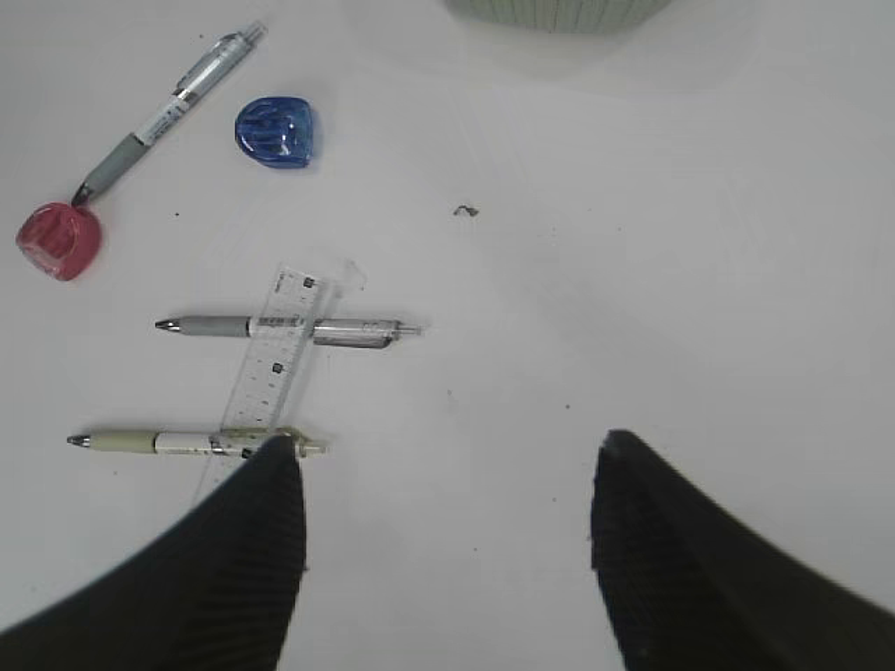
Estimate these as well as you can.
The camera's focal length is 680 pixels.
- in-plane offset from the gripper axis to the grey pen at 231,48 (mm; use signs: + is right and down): (-113, -46)
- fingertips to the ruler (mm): 275
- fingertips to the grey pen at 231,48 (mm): 341
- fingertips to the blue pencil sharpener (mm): 299
